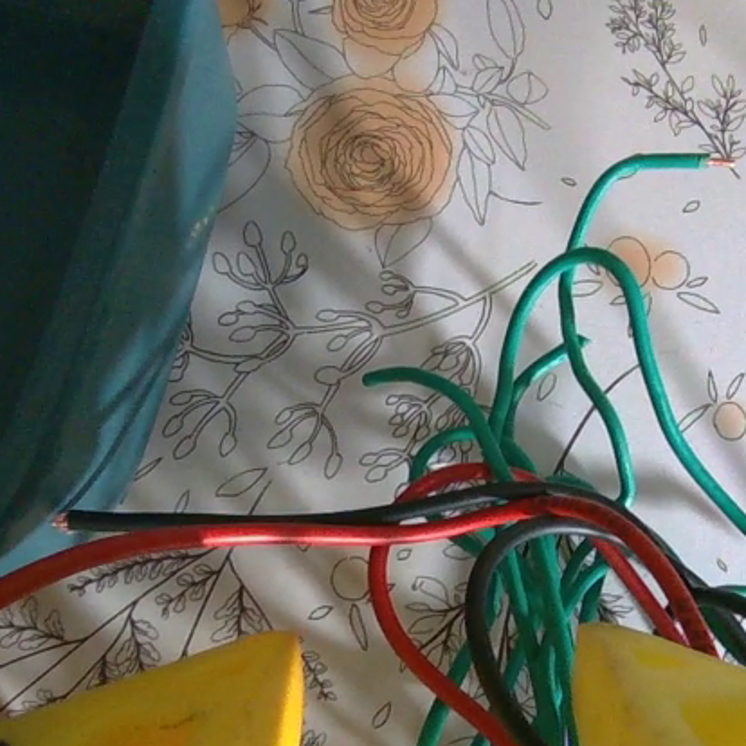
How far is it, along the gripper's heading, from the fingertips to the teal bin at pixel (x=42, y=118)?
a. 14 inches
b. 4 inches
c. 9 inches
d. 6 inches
b
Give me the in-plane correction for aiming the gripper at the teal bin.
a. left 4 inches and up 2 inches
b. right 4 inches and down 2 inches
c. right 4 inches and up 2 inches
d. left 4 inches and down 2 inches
a
